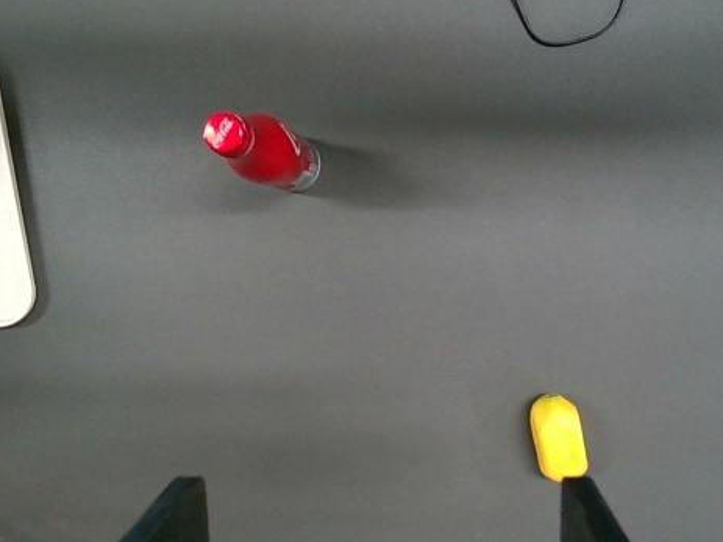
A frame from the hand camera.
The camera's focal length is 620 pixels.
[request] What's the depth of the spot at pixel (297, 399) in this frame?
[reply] approx. 62.7 cm
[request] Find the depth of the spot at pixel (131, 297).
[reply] approx. 63.1 cm
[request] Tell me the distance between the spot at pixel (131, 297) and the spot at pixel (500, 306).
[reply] approx. 36.1 cm
